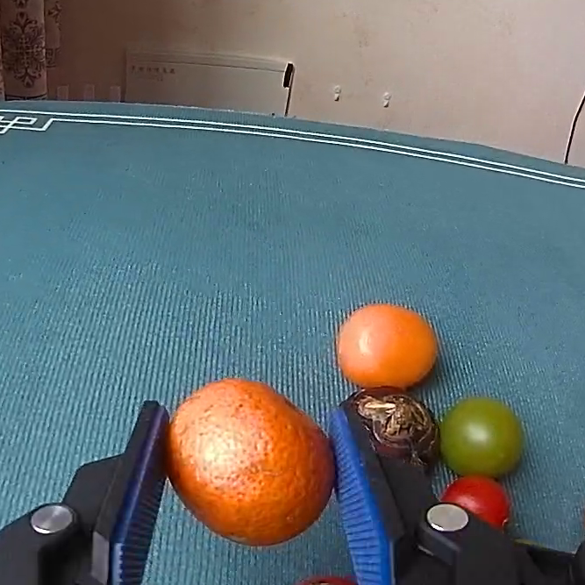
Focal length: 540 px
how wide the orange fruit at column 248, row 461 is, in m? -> 0.04 m
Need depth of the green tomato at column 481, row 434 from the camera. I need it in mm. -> 184 mm
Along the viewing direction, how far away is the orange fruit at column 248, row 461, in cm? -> 10 cm
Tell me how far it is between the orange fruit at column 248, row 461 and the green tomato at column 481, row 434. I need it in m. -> 0.13 m
